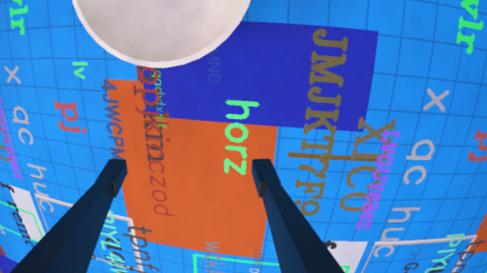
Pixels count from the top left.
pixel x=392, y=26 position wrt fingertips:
Right: 120 mm, up: 78 mm, forward: 14 mm.
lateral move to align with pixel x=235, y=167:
Right: 30 mm.
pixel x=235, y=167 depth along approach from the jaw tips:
44 mm.
